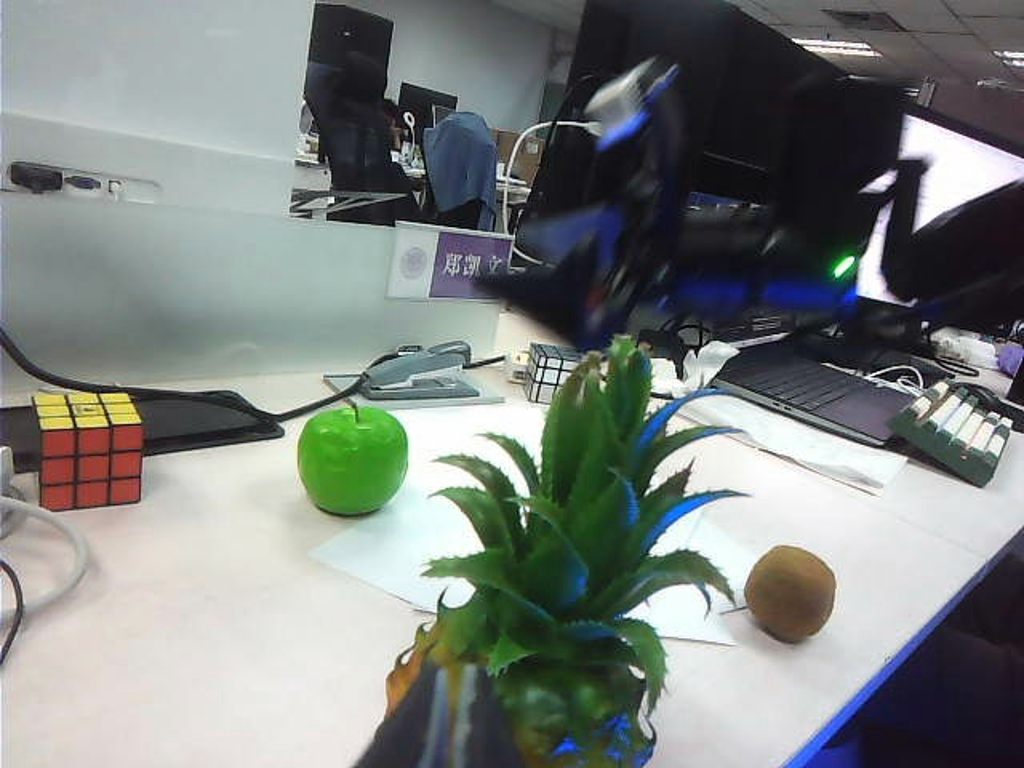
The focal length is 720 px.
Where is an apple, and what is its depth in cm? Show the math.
Pixel: (354, 448)
Edge pixels: (352, 404), (352, 514)
Size in pixels = 514 − 404 = 110 px
Physical size ≈ 8.1 cm
Depth = focal length × physical size / size in pixels = 720 × 8.1 / 110 = 53.0 cm
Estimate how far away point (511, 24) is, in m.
6.012
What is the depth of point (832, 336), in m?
1.440
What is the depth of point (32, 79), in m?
0.669
